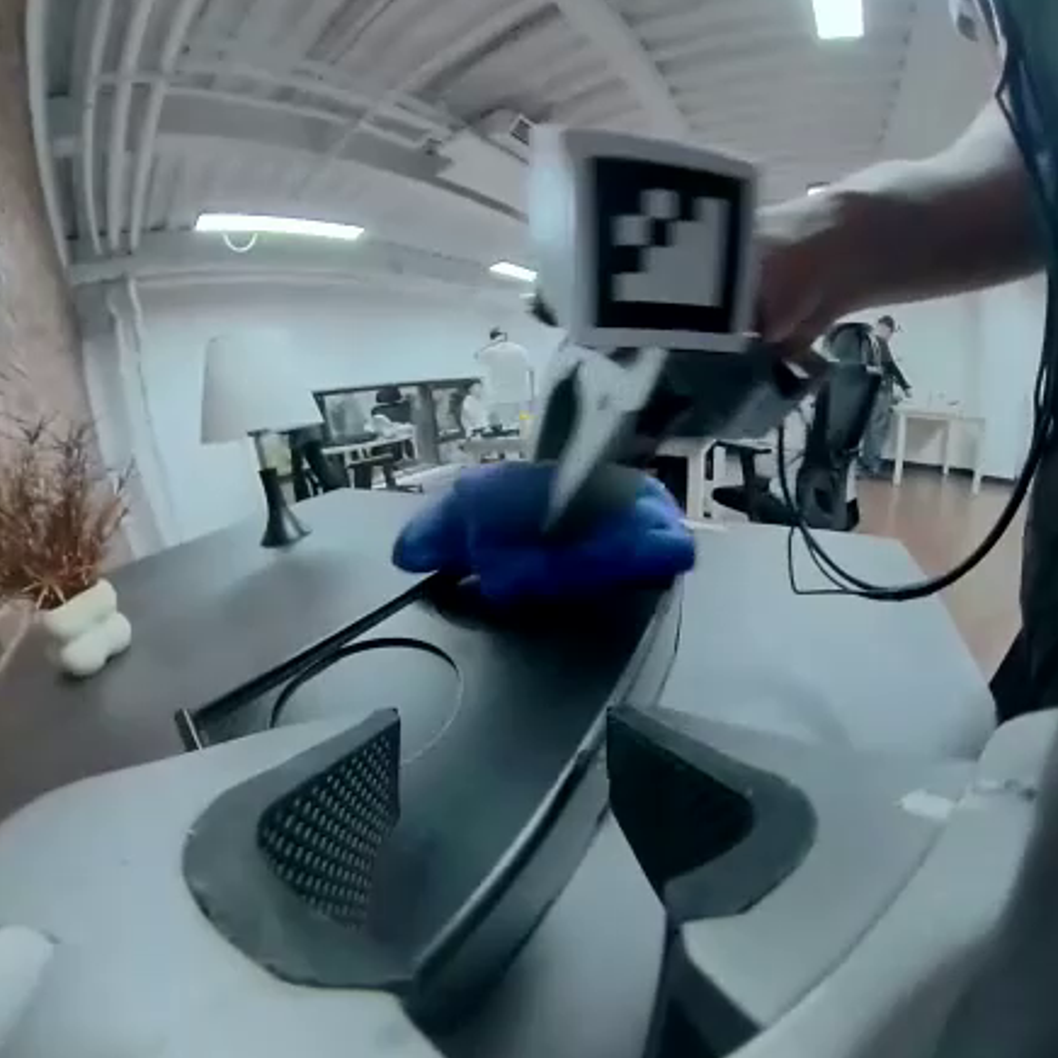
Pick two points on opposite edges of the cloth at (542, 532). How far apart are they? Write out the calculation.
Real size: about 7.2 cm
Edges: (536, 465), (548, 598)
Apparent size = sqrt((548 - 536)^2 + (598 - 465)^2) = 134 px
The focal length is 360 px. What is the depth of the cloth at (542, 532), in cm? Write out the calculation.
Distance = focal length * real size / apparent size = 360 * 7.2 / 134 = 19.3 cm
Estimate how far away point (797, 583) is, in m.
0.289
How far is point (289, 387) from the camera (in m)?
0.545
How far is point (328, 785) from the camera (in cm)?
7.0
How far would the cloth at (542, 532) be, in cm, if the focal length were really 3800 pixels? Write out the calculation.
Distance = focal length * real size / apparent size = 3800 * 7.2 / 134 = 204.2 cm
